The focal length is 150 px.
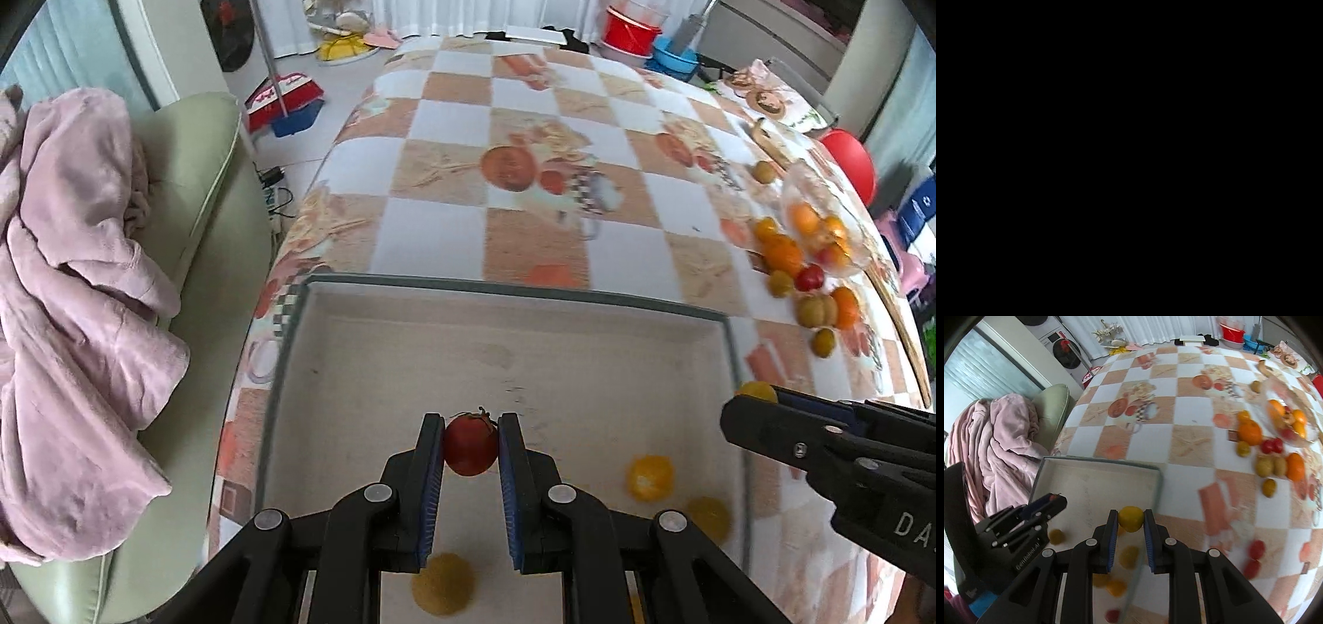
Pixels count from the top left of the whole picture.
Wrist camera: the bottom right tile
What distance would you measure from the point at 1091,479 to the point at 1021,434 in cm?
43.7

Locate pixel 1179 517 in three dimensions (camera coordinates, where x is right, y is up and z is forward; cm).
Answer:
(5.8, -4.7, 16.0)

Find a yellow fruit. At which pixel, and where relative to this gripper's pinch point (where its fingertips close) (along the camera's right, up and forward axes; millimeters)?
(1130, 518), offset (0, 6, -23)

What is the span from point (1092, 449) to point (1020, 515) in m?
0.160

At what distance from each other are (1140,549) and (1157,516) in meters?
0.044

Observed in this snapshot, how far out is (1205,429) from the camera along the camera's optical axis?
18.1cm

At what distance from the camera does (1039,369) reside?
709 mm

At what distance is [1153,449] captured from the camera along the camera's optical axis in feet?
0.665

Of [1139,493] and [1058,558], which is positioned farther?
[1139,493]

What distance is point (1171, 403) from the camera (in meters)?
0.218

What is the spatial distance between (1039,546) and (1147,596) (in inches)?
5.53

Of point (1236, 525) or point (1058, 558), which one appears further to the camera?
point (1236, 525)

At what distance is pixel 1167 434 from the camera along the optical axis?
201mm

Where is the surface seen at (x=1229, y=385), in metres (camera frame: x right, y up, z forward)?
(0.190, 0.176, 0.187)

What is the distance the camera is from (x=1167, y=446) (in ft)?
0.642

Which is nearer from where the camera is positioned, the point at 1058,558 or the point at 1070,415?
the point at 1058,558

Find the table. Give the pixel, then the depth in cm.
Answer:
(1190, 406), 20.3 cm

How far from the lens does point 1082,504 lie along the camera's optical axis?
20.7 centimetres

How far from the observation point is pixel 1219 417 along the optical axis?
0.584 feet
